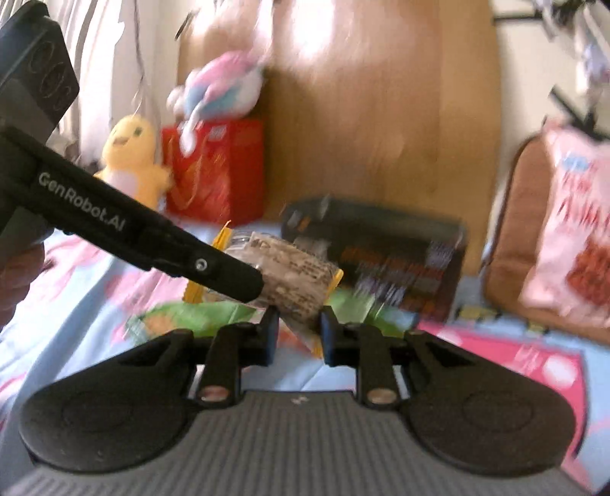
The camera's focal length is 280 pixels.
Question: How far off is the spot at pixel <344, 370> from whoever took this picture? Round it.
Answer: 20 cm

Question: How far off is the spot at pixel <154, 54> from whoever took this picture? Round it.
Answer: 66 cm

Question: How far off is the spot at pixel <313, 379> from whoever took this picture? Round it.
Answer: 19 cm

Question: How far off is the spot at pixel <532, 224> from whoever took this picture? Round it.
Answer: 29 cm

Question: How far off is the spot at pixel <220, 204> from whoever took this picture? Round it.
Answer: 50 cm

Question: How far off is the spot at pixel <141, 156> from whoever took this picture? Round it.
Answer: 47 cm

